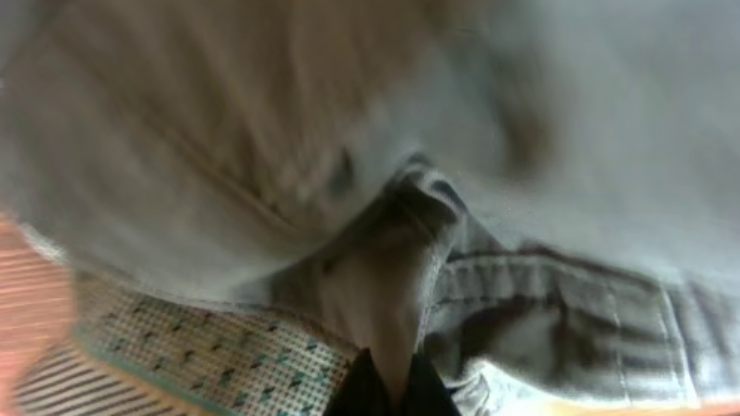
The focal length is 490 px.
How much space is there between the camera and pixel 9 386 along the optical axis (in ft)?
0.733

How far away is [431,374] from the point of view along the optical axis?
80 millimetres

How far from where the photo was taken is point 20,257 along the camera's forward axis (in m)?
0.164

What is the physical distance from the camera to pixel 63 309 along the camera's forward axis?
0.611 feet

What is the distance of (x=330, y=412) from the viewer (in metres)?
0.068

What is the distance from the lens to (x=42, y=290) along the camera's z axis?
0.177 metres
